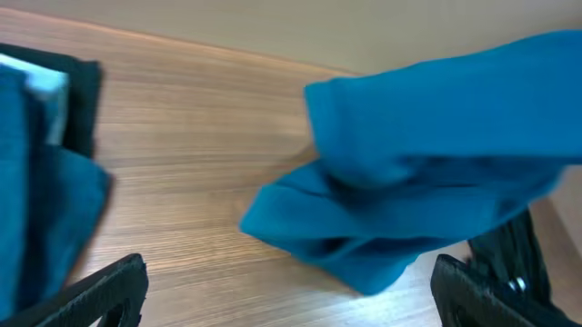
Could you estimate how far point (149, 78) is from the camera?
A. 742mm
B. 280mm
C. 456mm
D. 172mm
C
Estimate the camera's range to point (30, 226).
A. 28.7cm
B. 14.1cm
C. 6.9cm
A
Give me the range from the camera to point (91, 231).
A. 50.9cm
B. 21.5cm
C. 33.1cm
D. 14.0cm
C
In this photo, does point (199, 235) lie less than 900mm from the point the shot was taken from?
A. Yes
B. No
A
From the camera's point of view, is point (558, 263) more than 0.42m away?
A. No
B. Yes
B
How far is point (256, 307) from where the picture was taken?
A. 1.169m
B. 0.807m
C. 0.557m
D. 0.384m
D
